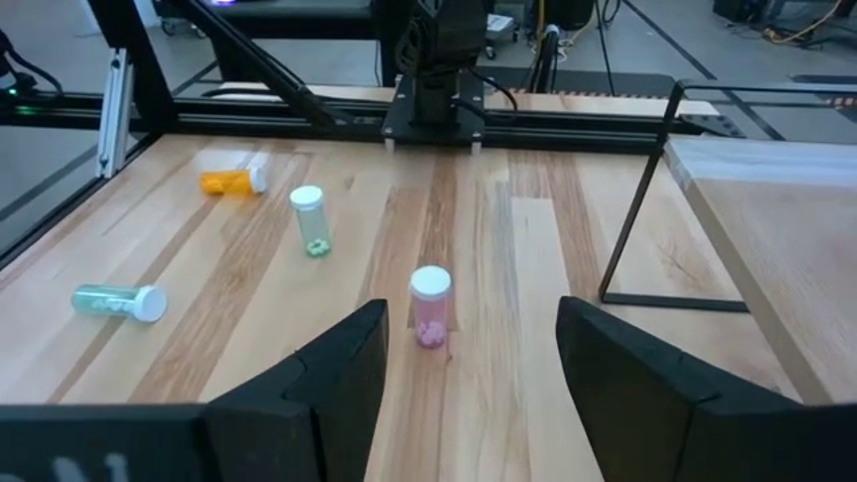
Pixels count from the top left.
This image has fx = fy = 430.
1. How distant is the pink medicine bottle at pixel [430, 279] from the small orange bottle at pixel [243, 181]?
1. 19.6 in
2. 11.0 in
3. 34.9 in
2
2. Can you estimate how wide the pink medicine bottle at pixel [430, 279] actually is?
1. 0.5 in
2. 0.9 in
2
